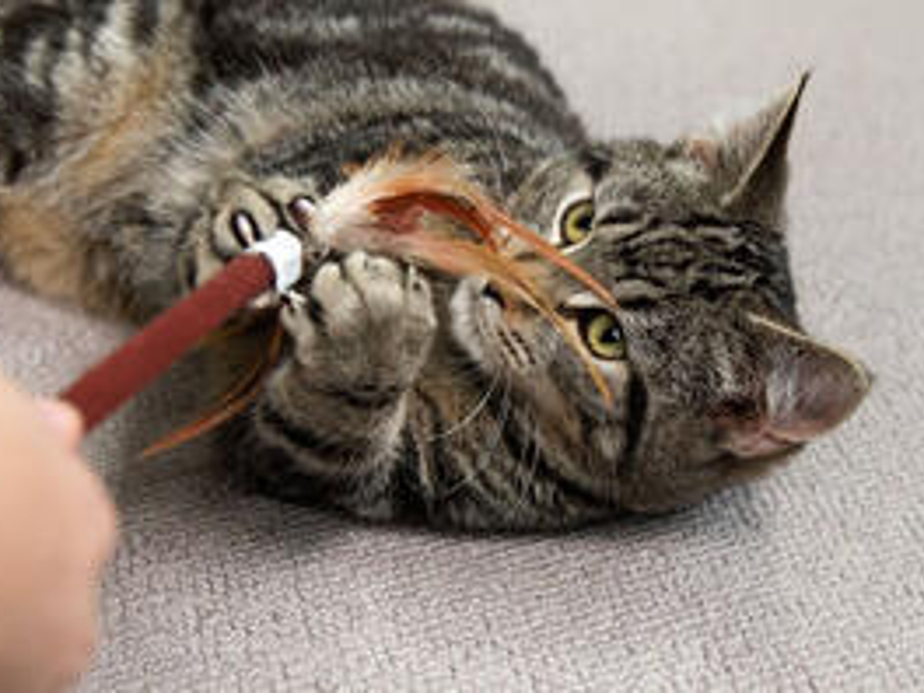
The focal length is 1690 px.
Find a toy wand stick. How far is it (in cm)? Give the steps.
Location: (183, 327)
Opposite edges: (75, 407), (299, 243)
Span in the image = √((299 - 75)² + (407 - 243)²) = 278 px
Physical span ≈ 6.0 cm
Depth = focal length · physical span / span in the image = 1690 · 6.0 / 278 = 36.5 cm
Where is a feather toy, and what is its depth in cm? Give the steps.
Location: (344, 225)
Opposite edges: (64, 393), (519, 225)
Span in the image = √((519 - 64)² + (393 - 225)²) = 485 px
Physical span ≈ 14.0 cm
Depth = focal length · physical span / span in the image = 1690 · 14.0 / 485 = 48.8 cm
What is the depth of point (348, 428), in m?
0.488
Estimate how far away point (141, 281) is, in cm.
59.4
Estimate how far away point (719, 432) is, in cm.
50.3
